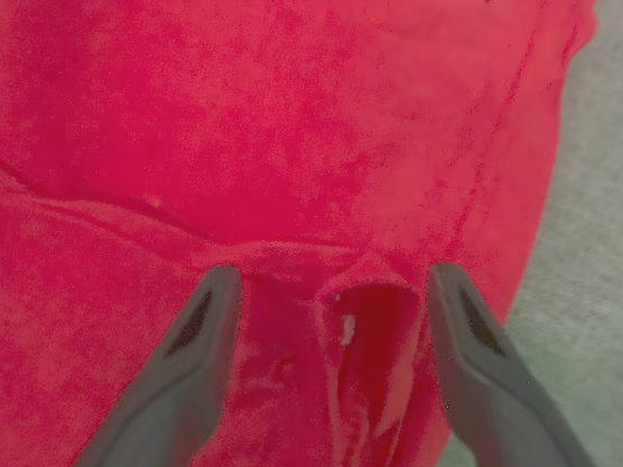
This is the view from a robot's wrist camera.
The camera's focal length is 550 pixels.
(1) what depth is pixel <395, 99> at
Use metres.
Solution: That's 0.15 metres.
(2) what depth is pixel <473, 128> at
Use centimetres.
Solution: That's 15 centimetres.
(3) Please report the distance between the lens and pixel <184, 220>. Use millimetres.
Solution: About 138 millimetres from the camera.
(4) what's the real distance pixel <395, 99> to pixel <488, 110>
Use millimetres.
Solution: 26 millimetres or so.
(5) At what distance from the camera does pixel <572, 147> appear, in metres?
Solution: Estimated at 0.15 metres.
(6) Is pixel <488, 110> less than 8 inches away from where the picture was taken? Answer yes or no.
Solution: yes
